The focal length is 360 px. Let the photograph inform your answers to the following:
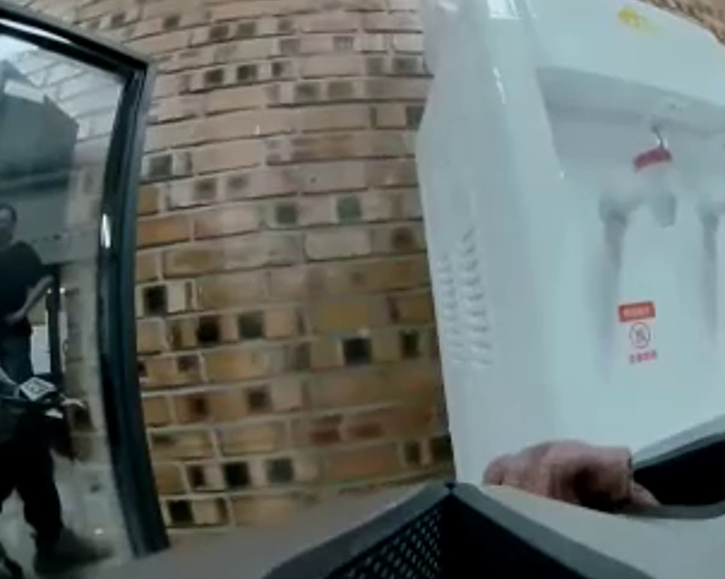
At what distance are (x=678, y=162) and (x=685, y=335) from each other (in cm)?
14.8

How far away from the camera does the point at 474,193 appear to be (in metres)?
0.27

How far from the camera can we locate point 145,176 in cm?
63.0

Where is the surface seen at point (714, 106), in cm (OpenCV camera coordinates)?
(28.4, -16.2, 19.8)

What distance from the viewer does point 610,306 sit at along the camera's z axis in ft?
0.67

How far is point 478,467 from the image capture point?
324 millimetres

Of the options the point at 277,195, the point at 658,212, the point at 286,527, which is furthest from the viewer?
the point at 277,195

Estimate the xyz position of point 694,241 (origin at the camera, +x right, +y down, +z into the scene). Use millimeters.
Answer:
(261, -43, 213)

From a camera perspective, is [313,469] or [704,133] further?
[313,469]

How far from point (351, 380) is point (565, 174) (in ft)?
1.49

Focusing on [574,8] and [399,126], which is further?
[399,126]

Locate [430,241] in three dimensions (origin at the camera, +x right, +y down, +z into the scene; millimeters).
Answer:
(83, -60, 437)

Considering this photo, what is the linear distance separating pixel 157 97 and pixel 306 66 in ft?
0.98

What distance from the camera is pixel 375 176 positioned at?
0.63 m

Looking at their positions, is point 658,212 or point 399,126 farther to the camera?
point 399,126

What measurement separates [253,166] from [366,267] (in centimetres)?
26.9

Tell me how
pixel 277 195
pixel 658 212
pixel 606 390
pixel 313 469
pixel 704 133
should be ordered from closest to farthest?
pixel 658 212 < pixel 606 390 < pixel 704 133 < pixel 313 469 < pixel 277 195

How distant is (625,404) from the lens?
7.62 inches

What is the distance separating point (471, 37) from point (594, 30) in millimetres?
92

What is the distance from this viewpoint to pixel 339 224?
615 mm

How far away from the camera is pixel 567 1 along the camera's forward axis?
0.20m

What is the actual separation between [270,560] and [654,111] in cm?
35.4

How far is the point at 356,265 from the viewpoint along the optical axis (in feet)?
1.99
